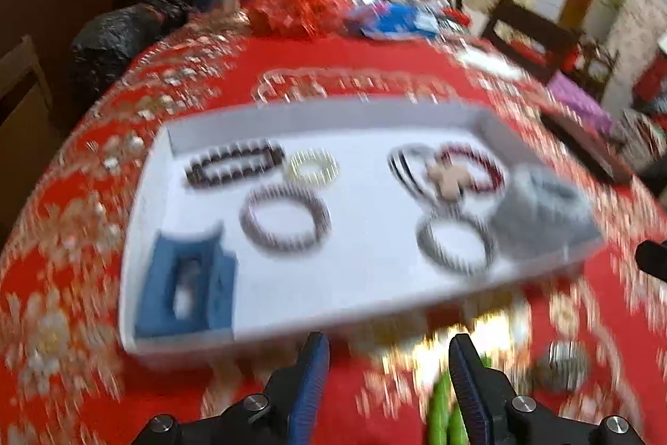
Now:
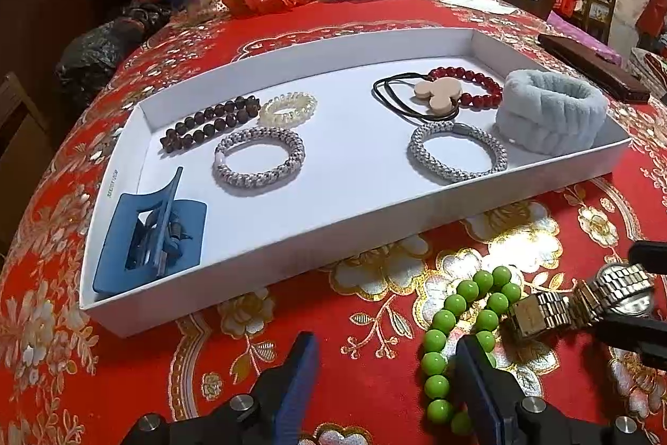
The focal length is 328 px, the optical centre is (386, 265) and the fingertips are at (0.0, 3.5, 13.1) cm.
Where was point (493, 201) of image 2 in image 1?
[483, 291]
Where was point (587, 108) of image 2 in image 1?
[573, 216]
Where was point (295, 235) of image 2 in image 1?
[322, 313]
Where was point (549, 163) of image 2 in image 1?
[533, 261]
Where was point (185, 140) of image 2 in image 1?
[212, 179]
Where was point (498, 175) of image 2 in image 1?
[491, 272]
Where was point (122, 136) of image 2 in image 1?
[151, 162]
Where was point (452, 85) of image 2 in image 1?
[460, 168]
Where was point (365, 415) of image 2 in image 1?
out of view
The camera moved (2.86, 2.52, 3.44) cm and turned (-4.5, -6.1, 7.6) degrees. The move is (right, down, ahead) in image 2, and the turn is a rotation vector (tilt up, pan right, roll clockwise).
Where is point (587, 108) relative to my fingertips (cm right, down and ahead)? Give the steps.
Match in image 1: (573, 216)
Lens distortion: too large to triangulate
Estimated depth ≈ 15.7 cm
Right of the camera ≈ 12.4 cm
Down from the camera ≈ -9.6 cm
From the fingertips = (right, down, depth) - fingertips = (12.4, -9.6, 15.7) - (0.0, 3.5, 13.1) = (12.4, -13.1, 2.6) cm
Is that point where the fingertips would close? no
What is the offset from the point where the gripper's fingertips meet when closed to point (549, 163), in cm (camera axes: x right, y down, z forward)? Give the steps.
Match in image 1: (533, 261)
Lens distortion: too large to triangulate
Estimated depth ≈ 14.5 cm
Right of the camera ≈ 8.2 cm
Down from the camera ≈ -5.1 cm
From the fingertips = (right, down, depth) - fingertips = (8.2, -5.1, 14.5) - (0.0, 3.5, 13.1) = (8.2, -8.6, 1.4) cm
Is that point where the fingertips would close? no
